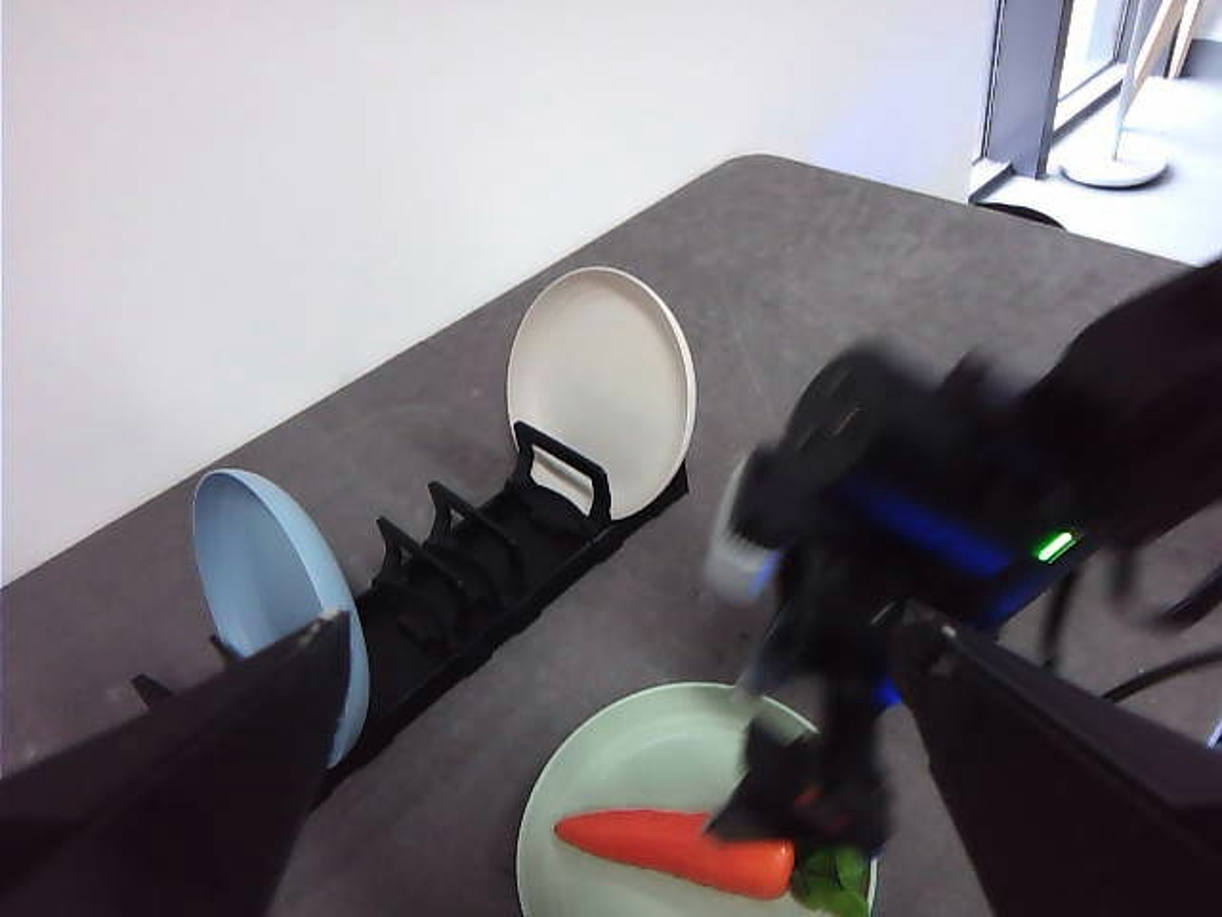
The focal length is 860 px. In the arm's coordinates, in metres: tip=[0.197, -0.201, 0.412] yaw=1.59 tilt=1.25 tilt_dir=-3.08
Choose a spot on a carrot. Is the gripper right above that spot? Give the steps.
Carrot: at (667, 853)
Spot straight below the gripper: below the picture
Gap right in the picture ≈ -0.030 m
Gap up in the picture ≈ 0.156 m
Picture right, in the arm's axes = (cos(yaw), sin(yaw)) = (cos(1.59), sin(1.59)) = (-0.019, 1.000)
Picture up, in the arm's axes = (-sin(yaw), cos(yaw)) = (-1.000, -0.019)
Move = gap right · picture right + gap up · picture up = -0.030 · (-0.019, 1.000) + 0.156 · (-1.000, -0.019) = (-0.155, -0.033) m
New position = tip + move = (0.197, -0.201) + (-0.155, -0.033) = (0.042, -0.234) m
Distance to move = √((-0.155)² + (-0.033)²) = 0.158 m
Lined up (within 0.02 m)? 0.158 ≥ 0.02, so no
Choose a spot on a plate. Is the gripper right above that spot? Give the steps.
Plate: at (613, 767)
Spot straight below the gripper: below the picture
Gap right in the picture ≈ -0.063 m
Gap up in the picture ≈ 0.219 m
Picture right, in the arm's axes = (cos(yaw), sin(yaw)) = (cos(1.59), sin(1.59)) = (-0.019, 1.000)
Picture up, in the arm's axes = (-sin(yaw), cos(yaw)) = (-1.000, -0.019)
Move = gap right · picture right + gap up · picture up = -0.063 · (-0.019, 1.000) + 0.219 · (-1.000, -0.019) = (-0.218, -0.067) m
New position = tip + move = (0.197, -0.201) + (-0.218, -0.067) = (-0.021, -0.268) m
Distance to move = √((-0.218)² + (-0.067)²) = 0.228 m
Lined up (within 0.02 m)? 0.228 ≥ 0.02, so no
